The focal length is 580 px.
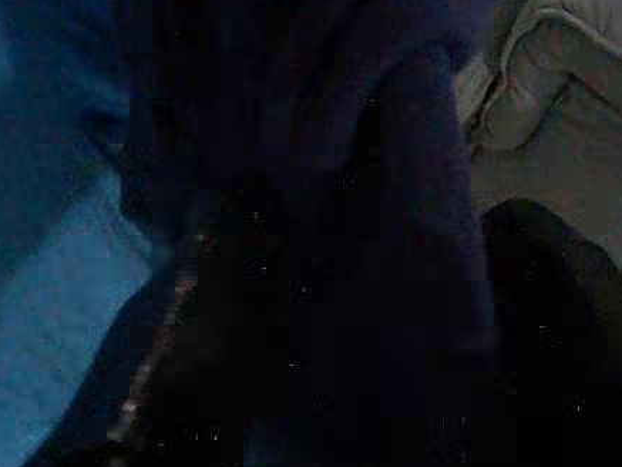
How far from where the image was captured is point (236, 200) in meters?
0.08

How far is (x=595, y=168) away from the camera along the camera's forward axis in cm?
45.4

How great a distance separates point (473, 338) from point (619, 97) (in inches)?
16.88

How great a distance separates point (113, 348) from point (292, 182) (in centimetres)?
3.6

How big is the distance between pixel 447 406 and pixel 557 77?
46.3 cm

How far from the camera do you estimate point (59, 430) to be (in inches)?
2.47

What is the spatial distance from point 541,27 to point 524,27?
16mm

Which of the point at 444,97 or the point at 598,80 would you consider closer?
the point at 444,97

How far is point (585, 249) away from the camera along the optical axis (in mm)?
74

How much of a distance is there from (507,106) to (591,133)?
7.7 cm

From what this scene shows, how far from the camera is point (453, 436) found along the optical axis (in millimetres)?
64

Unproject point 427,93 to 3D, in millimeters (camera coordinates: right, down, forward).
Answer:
(15, -19, 75)

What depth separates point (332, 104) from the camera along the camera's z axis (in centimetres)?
7.9

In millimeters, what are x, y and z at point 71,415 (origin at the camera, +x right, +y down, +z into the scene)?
(-25, 19, 63)

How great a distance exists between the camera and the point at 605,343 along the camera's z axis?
63 millimetres

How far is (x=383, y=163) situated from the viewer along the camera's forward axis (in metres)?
0.07

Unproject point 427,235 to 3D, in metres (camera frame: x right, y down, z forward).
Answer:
(0.014, 0.000, 0.071)

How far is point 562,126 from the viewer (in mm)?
482

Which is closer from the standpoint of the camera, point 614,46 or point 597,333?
point 597,333

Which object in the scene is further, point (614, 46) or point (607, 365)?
point (614, 46)
